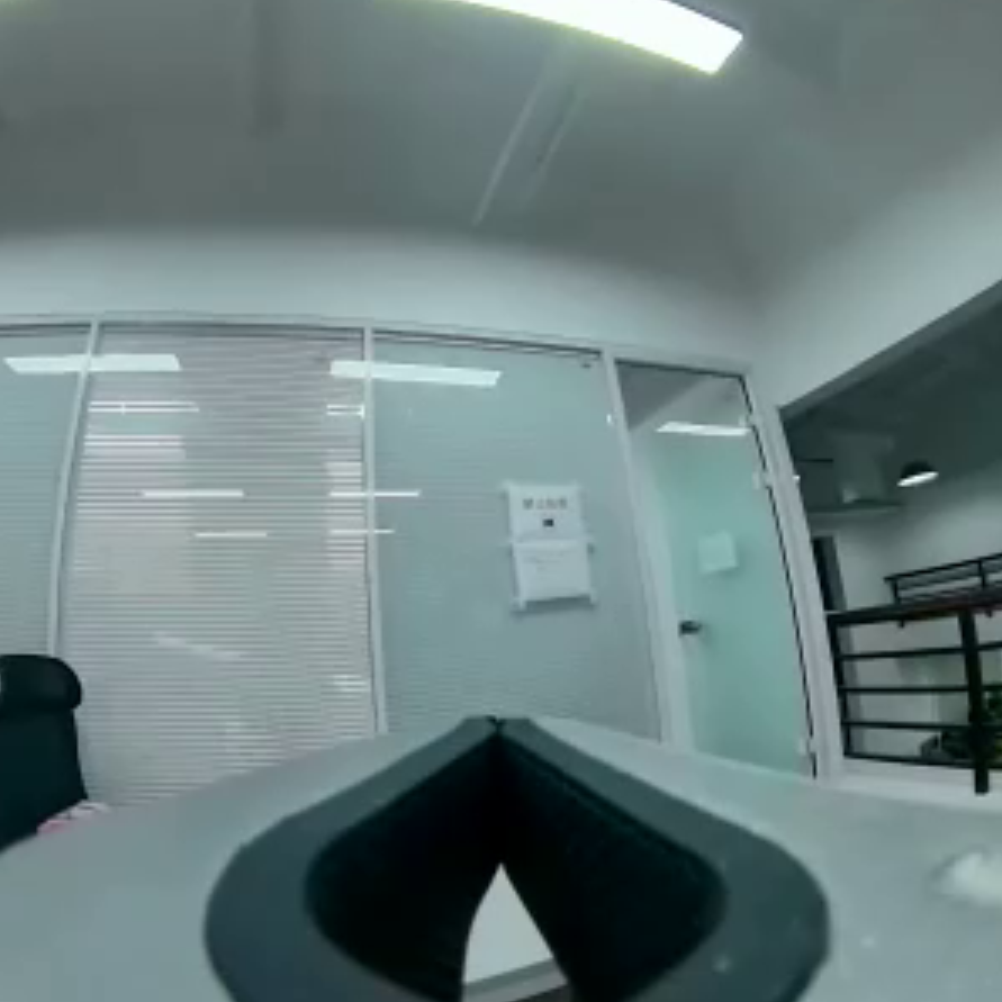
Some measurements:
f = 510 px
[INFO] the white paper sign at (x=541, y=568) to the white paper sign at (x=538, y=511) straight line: 8.7 in
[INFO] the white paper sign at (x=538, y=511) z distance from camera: 76.6 in
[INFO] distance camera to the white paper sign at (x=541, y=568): 74.1 in
